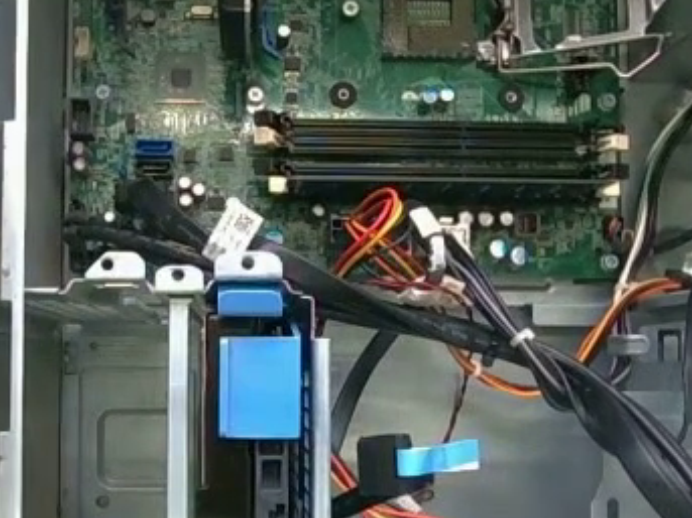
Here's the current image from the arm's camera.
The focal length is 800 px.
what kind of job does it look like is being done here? it looks like someone is working on the inside of an opened desktop computer.
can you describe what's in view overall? it's a view into a metal case with a green circuit board across the top and long dark slots on it. bundles of black cables and some orange, red and yellow wires run across the middle and off to the right. below the board there's a metal bay with a bright blue plastic piece, and a black connector with a blue strip sits nearby.
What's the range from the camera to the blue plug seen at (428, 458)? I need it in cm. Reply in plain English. Estimated at 18.7 centimeters.
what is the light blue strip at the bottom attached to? a small black block-shaped connector
